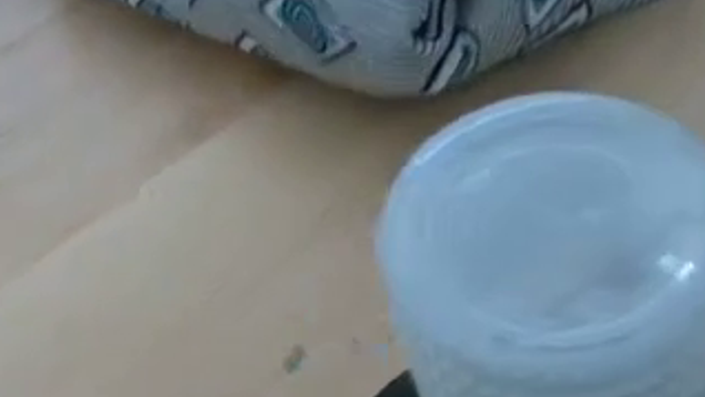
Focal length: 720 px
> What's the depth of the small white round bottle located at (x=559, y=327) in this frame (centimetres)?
6.2 cm
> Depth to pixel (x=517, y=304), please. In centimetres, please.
6.4 cm
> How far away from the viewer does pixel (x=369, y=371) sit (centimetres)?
12.1 cm
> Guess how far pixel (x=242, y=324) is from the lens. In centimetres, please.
13.6 cm
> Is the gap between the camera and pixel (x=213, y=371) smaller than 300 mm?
yes
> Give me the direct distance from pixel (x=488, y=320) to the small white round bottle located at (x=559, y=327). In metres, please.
0.007 m
